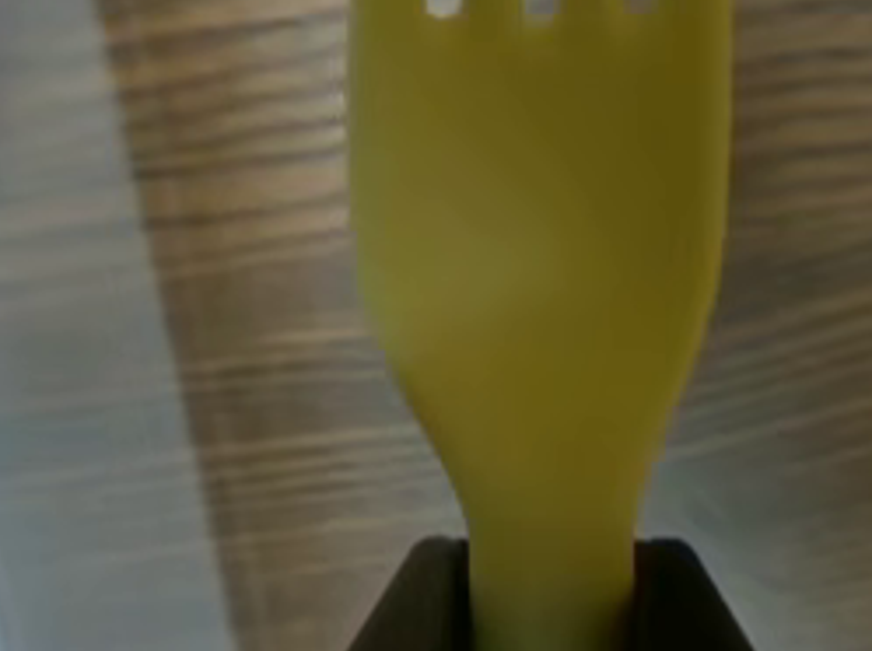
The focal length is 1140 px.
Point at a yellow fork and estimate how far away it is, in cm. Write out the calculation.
Location: (541, 124)
Endpoints: (351, 213), (723, 213)
Apparent size = 723 − 351 = 372 px
Physical size ≈ 2.9 cm
Distance = focal length × physical size / apparent size = 1140 × 2.9 / 372 = 8.9 cm
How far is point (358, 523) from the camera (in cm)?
24.1
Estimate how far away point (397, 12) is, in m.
0.09
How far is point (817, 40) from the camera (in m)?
0.21
